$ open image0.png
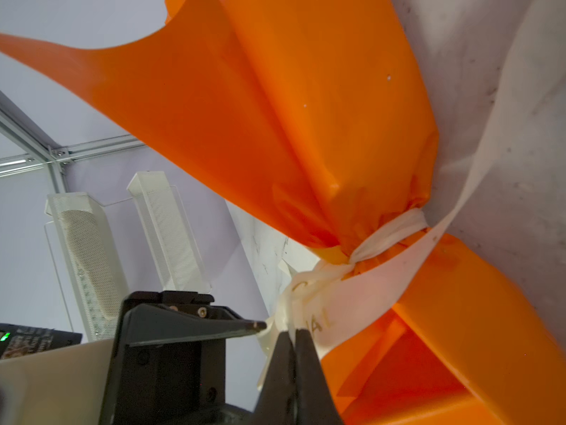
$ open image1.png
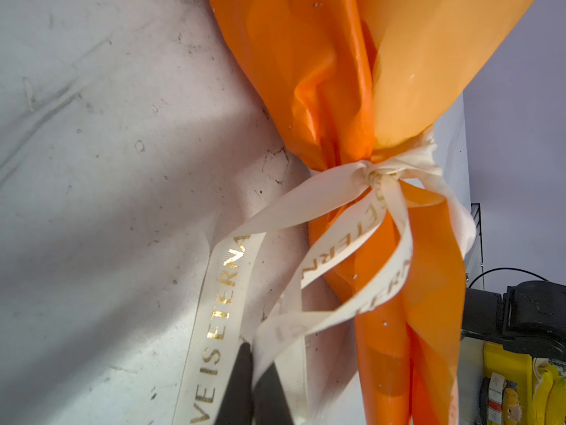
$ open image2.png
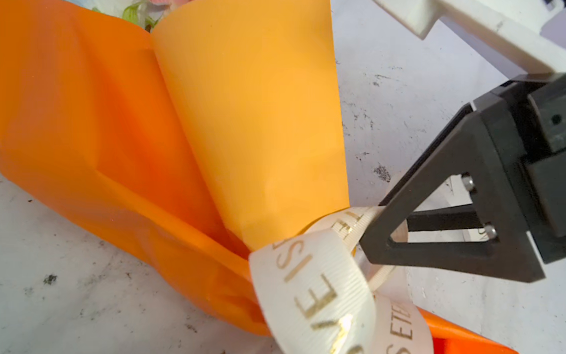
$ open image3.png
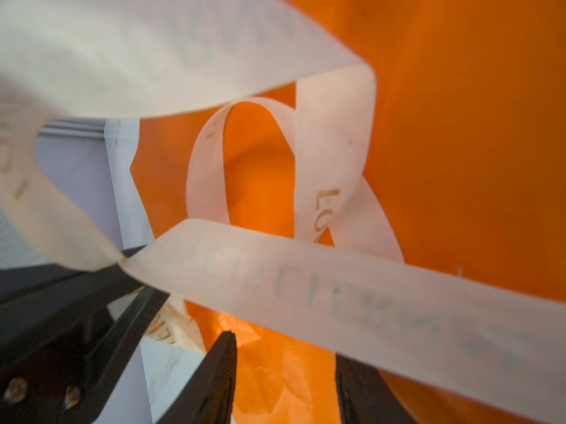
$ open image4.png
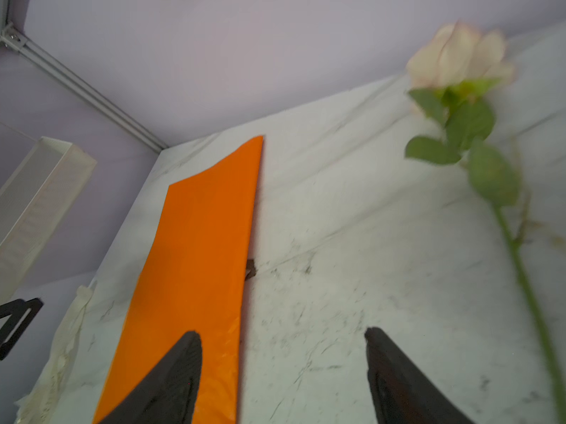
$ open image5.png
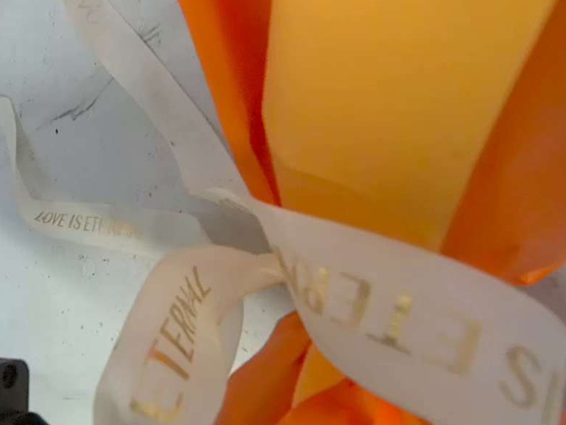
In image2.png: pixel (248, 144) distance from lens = 178 mm
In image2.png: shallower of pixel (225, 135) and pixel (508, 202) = Pixel (508, 202)
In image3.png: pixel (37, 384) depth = 89 mm
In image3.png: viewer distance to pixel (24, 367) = 86 mm
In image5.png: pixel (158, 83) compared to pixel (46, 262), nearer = Pixel (158, 83)
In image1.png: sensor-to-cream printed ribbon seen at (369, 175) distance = 116 mm
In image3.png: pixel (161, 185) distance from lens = 184 mm
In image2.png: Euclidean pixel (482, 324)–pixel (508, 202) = 170 mm
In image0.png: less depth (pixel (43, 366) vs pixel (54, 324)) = Pixel (43, 366)
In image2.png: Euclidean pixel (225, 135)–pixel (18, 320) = 146 mm
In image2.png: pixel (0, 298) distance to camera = 212 mm
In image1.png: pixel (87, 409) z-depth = 93 mm
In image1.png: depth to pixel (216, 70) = 128 mm
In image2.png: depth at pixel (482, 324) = 231 mm
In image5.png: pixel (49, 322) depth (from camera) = 340 mm
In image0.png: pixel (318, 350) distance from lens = 99 mm
